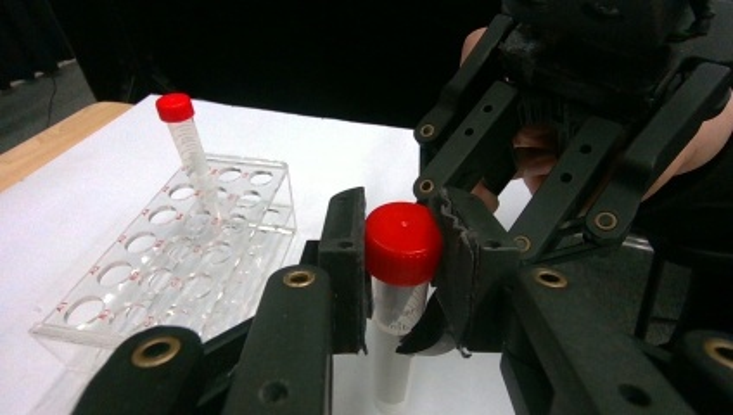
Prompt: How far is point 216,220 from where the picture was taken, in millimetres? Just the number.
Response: 238

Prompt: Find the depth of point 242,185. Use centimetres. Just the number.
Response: 26.4

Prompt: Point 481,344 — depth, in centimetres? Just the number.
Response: 7.8

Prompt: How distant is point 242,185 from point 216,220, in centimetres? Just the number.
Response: 3.6

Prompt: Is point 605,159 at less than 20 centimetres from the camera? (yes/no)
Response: Yes

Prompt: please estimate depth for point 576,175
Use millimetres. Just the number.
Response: 107

